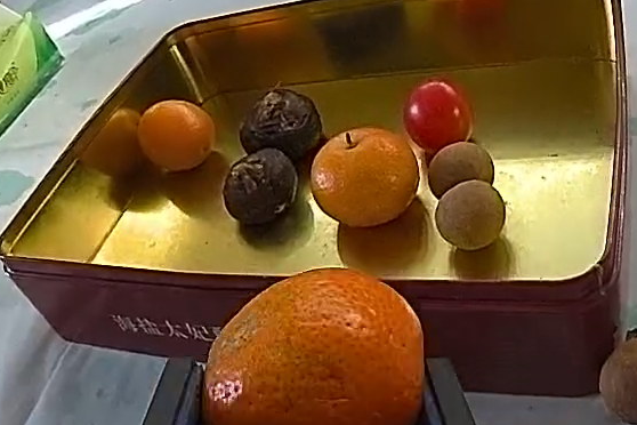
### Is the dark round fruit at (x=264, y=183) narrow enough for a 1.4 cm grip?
nope

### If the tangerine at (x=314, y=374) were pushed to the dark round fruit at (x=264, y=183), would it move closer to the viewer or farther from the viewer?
farther

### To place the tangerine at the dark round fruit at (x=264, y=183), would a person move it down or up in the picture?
up

